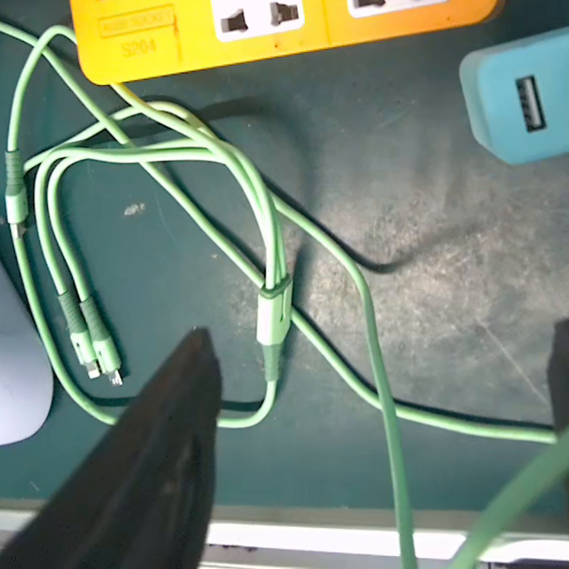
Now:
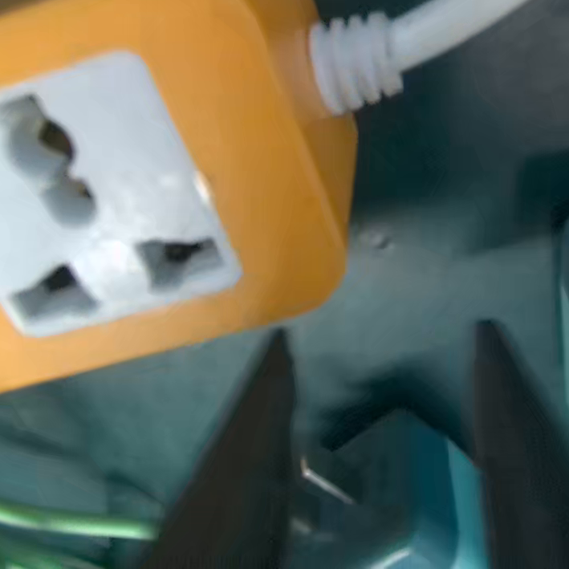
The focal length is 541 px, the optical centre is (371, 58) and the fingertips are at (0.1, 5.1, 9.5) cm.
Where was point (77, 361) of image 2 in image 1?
[368, 33]
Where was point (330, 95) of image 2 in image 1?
out of view
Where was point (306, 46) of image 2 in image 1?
out of view
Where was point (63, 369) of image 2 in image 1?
[360, 38]
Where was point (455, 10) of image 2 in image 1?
out of view
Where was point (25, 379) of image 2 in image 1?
[342, 41]
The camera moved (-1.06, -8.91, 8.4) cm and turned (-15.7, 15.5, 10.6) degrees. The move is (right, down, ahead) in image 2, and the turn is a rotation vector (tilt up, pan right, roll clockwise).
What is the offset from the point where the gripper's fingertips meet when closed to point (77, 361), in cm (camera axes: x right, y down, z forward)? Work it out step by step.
In image 1: (368, 33)
Lens distortion: small
With the camera's turn undone = (368, 33) rotated by (15.7, -15.5, -10.6) degrees = (194, -110)
Shift in y = -110 - 361 = -471 px
Pixels from centre = -110 - 58 = -168 px
Depth = (focal length · move down - pixels from centre · move ahead) / shift = (541 · (-8.91) - (-168) · 8.4) / (-471) = (-4820.31 - (-1411.2)) / (-471) = -3409.11 / (-471) = 7.2 cm
Right of the camera ≈ -4.0 cm
Down from the camera ≈ 3.8 cm
Offset = (right, down, depth) - fingertips = (-4.0, 3.8, 7.2) - (0.1, 5.1, 9.5) = (-4.1, -1.3, -2.3) cm
If I closed now, would that point be between the fingertips? no
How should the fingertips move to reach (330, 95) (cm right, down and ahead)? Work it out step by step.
In image 1: out of view, so can't triangulate
Depth by eye ≈ 7.9 cm
Right of the camera = (x - centre x) · depth / focal length = (330 - 371) · 7.9 / 541 = -0.6 cm
Down from the camera = (y - centre y) · depth / focal length = (95 - 58) · 7.9 / 541 = 0.5 cm
Offset = (right, down, depth) - fingertips = (-0.6, 0.5, 7.9) - (0.1, 5.1, 9.5) = (-0.7, -4.6, -1.6) cm
If I closed now, would that point be between the fingertips? no
